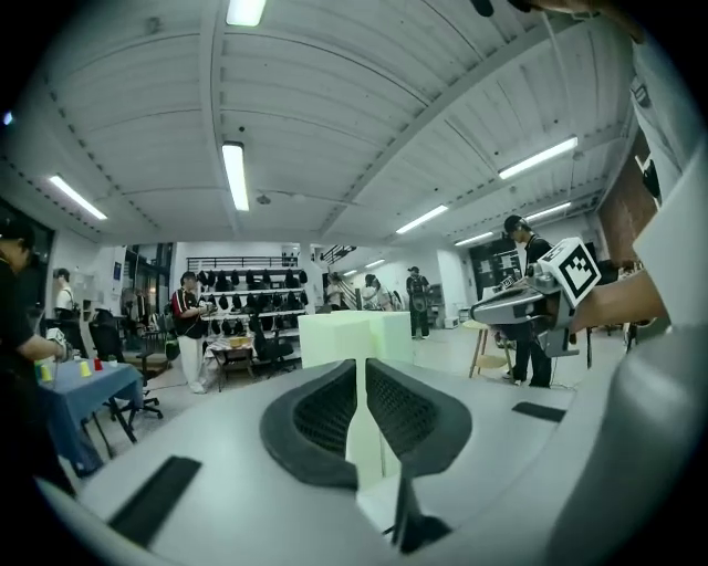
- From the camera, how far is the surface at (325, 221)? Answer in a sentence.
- The distance from the camera to the surface at (325, 221) is 3.57 m.
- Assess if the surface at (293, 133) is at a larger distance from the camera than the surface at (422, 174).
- no
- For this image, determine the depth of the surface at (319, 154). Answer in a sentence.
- The surface at (319, 154) is at a depth of 1.75 m.
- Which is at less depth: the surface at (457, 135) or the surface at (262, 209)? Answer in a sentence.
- When the surface at (457, 135) and the surface at (262, 209) are compared by distance to the camera, the closer is the surface at (457, 135).
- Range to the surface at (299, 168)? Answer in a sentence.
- The estimated depth of the surface at (299, 168) from the camera is 1.94 m.
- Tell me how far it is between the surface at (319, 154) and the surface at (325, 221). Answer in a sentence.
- The distance of the surface at (319, 154) from the surface at (325, 221) is about 1.85 m.
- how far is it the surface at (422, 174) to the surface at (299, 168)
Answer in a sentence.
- distance from the surface at (422, 174) to the surface at (299, 168) is roughly 1.81 m
